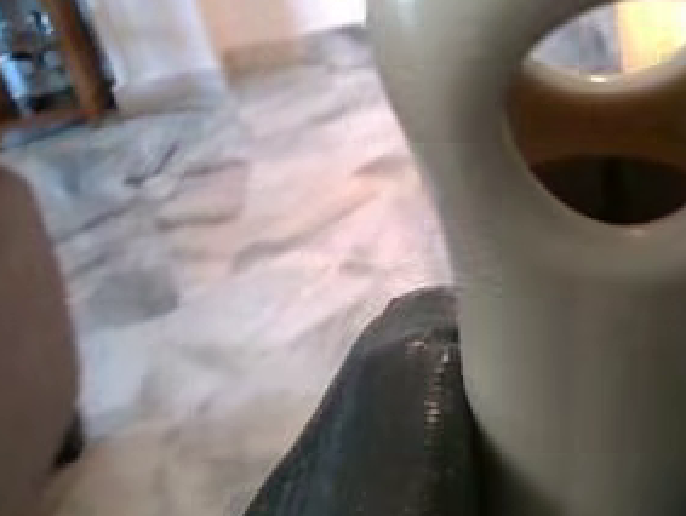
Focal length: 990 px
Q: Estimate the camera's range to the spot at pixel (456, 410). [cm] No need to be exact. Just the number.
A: 7
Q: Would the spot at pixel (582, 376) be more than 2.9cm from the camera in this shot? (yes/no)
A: Yes.
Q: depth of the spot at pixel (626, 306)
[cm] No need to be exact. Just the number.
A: 6
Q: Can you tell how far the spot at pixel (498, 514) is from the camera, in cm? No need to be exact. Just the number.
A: 8
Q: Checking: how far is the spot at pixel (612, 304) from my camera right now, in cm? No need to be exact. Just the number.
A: 6
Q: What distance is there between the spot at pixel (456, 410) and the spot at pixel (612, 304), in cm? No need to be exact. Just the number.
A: 2
